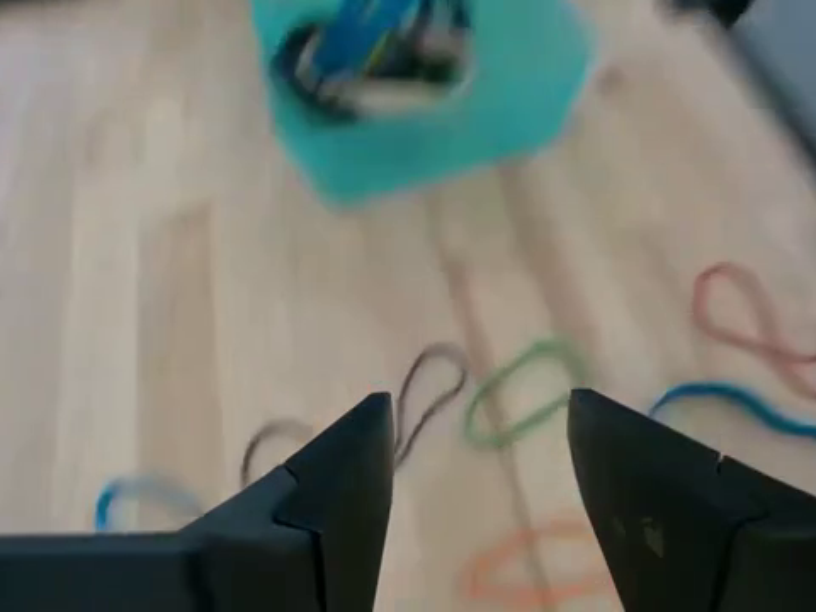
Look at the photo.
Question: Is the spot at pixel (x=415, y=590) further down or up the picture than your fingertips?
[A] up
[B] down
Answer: [B] down

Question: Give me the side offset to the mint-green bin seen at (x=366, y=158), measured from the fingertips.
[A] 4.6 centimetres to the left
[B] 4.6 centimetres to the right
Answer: [A] 4.6 centimetres to the left

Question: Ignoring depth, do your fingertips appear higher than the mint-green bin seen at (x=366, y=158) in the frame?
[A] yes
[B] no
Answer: [B] no

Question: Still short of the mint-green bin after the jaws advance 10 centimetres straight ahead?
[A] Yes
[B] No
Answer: [A] Yes

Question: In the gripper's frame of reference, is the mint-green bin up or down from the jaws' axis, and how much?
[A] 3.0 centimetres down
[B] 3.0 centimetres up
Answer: [B] 3.0 centimetres up

